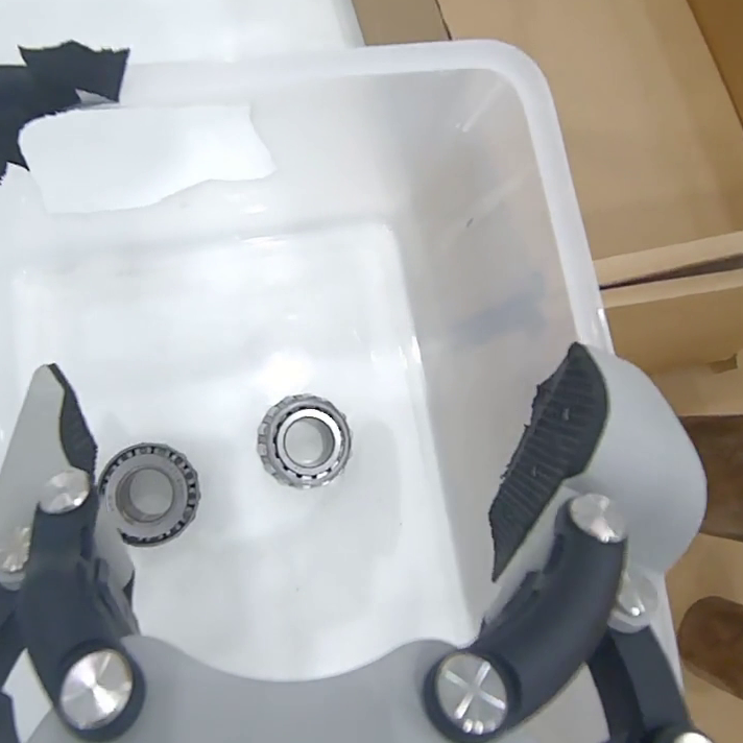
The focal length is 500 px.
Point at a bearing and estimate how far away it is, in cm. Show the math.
Location: (305, 444)
Opposite edges: (258, 441), (351, 441)
Size in pixels = 351 - 258 = 93 px
Physical size ≈ 3.7 cm
Distance from the camera = focal length × physical size / size in pixels = 500 × 3.7 / 93 = 19.9 cm
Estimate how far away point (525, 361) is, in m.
0.15
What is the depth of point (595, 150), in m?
0.24
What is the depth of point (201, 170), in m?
0.17
